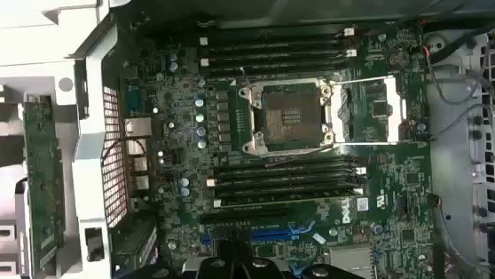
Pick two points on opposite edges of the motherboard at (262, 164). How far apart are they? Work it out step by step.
Physical size ≈ 30.3 cm
Endpoints: (131, 170), (429, 157)
Apparent size = √((429 − 131)² + (170 − 157)²) = 298 px
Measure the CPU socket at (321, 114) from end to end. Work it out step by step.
Physical size ≈ 14.0 cm
Endpoints: (250, 120), (406, 109)
Apparent size = √((406 − 250)² + (120 − 109)²) = 156 px
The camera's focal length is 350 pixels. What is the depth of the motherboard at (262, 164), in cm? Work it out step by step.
Depth = focal length × physical size ÷ apparent size = 350 × 30.3 ÷ 298 = 35.6 cm
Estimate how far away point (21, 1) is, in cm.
36.7
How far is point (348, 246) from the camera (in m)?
0.356
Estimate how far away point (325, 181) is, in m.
0.354
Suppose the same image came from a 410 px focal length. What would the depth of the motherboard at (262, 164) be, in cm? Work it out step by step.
Depth = focal length × physical size ÷ apparent size = 410 × 30.3 ÷ 298 = 41.7 cm
